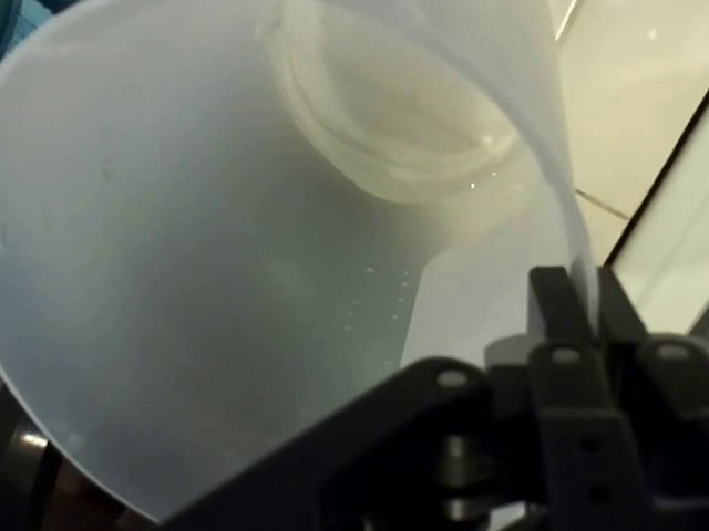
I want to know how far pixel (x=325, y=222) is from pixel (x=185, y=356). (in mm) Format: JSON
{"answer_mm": 64}
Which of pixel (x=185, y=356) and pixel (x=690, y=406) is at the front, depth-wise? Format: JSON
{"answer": "pixel (x=690, y=406)"}
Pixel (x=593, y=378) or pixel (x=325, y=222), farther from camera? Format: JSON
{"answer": "pixel (x=325, y=222)"}
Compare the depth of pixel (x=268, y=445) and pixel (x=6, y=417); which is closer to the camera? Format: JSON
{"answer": "pixel (x=268, y=445)"}
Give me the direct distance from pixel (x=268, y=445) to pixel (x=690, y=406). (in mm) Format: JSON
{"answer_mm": 148}
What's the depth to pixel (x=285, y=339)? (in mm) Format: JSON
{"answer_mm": 250}
